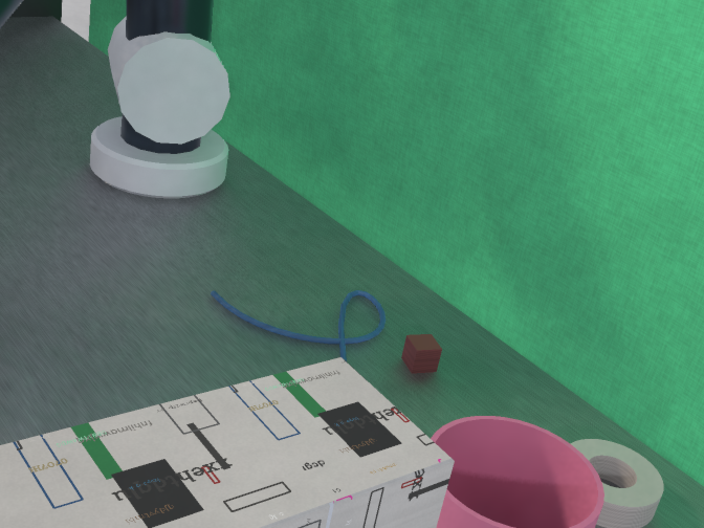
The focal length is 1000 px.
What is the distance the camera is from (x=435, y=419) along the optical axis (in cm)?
69.5

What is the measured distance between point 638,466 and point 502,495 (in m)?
0.148

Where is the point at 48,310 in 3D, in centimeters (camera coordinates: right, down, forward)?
(-22.2, 3.4, 73.3)

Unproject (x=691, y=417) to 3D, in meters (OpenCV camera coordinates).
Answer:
(0.255, 0.115, 0.753)

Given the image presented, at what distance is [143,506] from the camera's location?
0.903 ft

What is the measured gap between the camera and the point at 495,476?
0.545m

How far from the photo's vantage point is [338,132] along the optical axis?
102.9 centimetres

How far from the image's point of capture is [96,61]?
4.078 ft

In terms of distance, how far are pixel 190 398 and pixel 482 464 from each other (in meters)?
0.260

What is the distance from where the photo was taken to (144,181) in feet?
3.011

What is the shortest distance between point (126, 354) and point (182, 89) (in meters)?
0.292

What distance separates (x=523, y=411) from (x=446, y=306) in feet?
0.475

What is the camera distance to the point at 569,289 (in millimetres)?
825

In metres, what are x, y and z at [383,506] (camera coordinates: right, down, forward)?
(0.010, 0.074, 0.306)

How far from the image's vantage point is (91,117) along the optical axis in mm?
1076

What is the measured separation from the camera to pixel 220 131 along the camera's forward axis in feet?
3.965

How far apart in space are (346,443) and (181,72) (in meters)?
0.631

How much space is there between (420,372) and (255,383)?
16.51 inches
